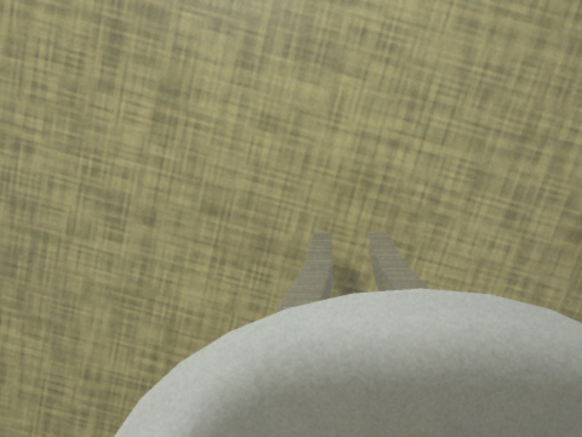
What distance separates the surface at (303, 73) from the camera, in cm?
15.9
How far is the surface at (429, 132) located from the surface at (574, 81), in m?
0.056
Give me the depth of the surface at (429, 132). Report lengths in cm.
15.8
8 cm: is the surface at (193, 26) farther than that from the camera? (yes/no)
yes
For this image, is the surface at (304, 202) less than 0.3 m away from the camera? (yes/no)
yes
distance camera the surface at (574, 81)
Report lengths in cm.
14.9
